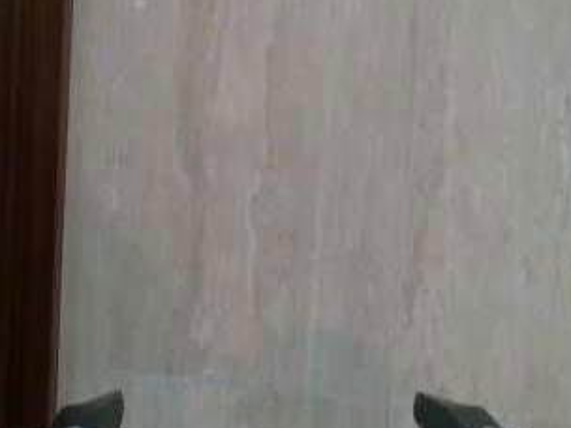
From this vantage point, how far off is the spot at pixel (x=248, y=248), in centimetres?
43.1 cm

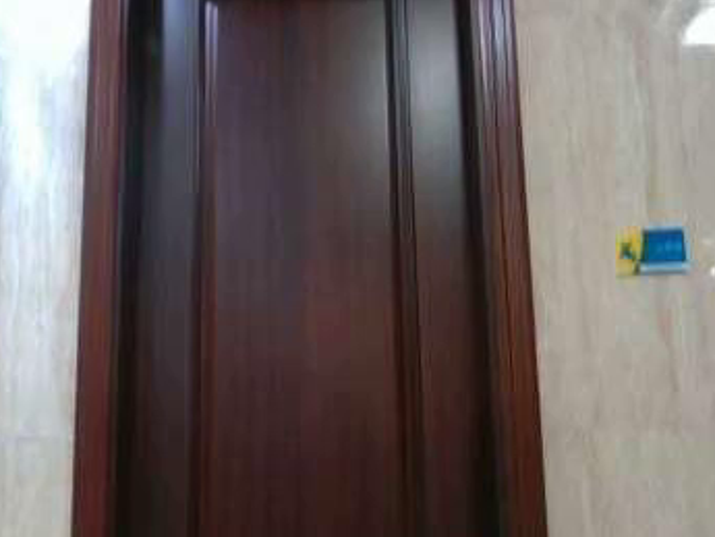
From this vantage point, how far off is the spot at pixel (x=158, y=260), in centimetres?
132.4 cm

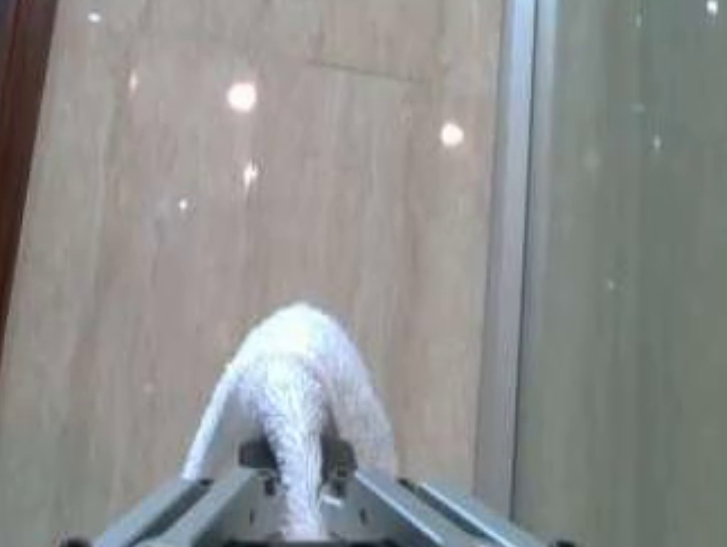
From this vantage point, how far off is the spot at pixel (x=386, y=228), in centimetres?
80.0 cm

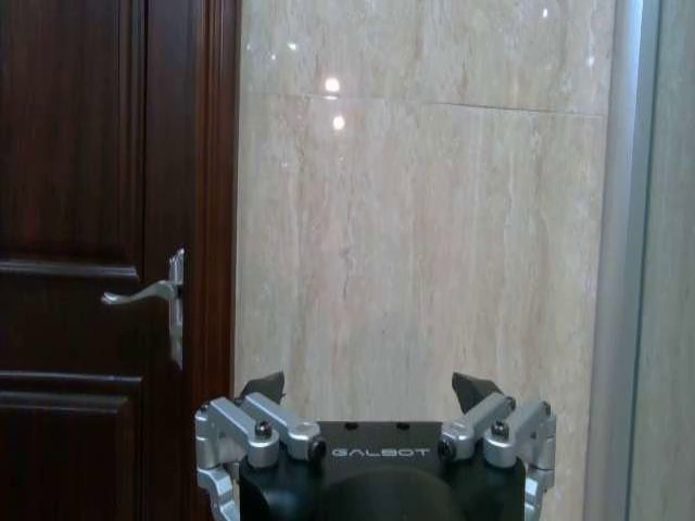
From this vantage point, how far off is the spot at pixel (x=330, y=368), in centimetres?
48.9 cm

